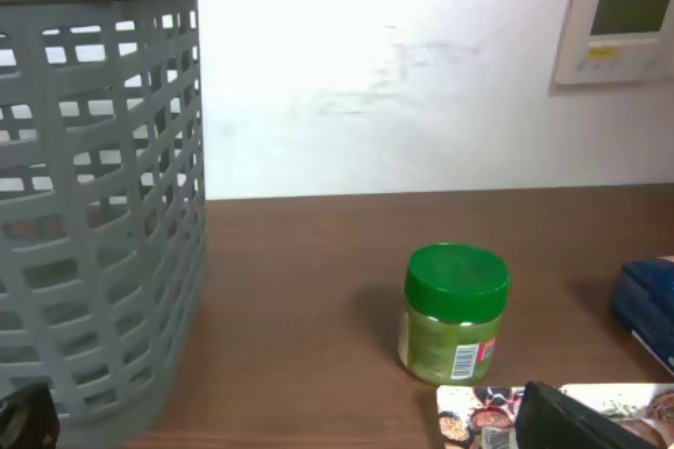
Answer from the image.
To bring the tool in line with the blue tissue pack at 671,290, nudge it right.
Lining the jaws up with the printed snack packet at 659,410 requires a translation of 7.4 inches to the right and 4.0 inches down.
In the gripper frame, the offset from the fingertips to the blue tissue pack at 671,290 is 10.6 inches to the right, 3.5 inches down and 7.9 inches forward.
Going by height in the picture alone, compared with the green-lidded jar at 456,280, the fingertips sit lower.
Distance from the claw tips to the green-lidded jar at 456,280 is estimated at 8.4 inches.
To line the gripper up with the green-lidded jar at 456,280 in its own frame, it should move 4.1 inches to the right and 2.7 inches down.
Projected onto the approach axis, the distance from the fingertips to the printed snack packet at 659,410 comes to 3.9 inches.
